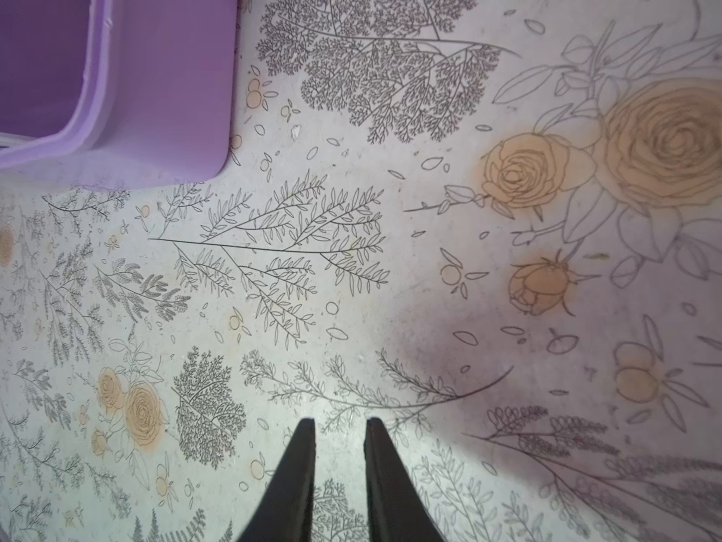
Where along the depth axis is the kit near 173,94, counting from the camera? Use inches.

5.3 in.

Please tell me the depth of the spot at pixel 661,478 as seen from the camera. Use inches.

4.0 in.

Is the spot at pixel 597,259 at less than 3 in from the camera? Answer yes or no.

No.

